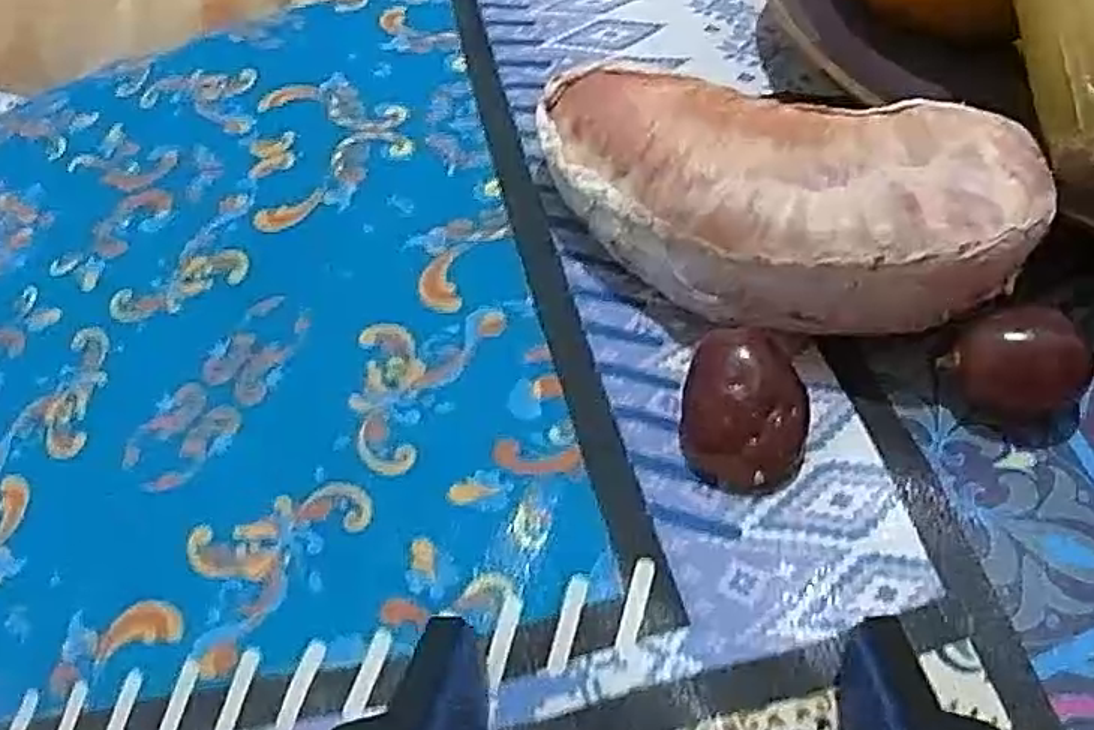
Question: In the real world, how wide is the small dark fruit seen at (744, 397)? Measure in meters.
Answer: 0.02m

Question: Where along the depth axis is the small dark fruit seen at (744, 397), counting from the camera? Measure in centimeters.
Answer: 14cm

